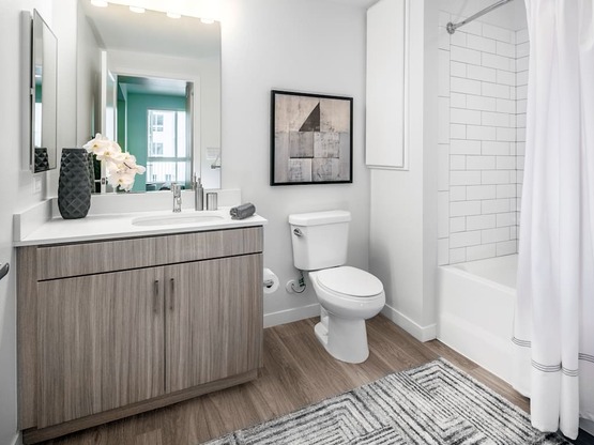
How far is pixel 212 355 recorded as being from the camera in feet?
6.26

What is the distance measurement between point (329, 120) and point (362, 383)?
178 cm

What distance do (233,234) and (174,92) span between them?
1048 millimetres

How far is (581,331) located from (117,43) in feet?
9.05

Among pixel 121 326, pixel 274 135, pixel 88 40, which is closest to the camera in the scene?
pixel 121 326

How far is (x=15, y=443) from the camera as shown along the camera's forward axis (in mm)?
1543

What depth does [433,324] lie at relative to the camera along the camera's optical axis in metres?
2.54

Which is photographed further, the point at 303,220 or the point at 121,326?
the point at 303,220

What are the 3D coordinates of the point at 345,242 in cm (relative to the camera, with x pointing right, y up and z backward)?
(34, -14, -267)

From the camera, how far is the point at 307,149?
2.74 meters

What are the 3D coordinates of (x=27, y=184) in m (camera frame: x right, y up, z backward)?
(-1.19, 0.17, -1.72)

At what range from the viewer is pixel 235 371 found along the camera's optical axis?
1.97 m

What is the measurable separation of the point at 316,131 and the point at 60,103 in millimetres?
1555

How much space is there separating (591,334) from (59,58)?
112 inches

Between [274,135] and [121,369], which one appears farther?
[274,135]

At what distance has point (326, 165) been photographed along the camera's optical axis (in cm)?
282

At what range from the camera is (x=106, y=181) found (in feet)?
7.27

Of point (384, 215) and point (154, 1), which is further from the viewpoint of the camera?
point (384, 215)

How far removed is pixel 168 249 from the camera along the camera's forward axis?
70.1 inches

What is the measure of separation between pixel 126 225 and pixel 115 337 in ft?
1.73

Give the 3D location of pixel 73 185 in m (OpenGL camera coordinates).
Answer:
(-1.14, 0.19, -1.98)

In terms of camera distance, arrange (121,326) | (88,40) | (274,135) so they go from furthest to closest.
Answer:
(274,135) > (88,40) > (121,326)

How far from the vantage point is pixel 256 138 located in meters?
2.60
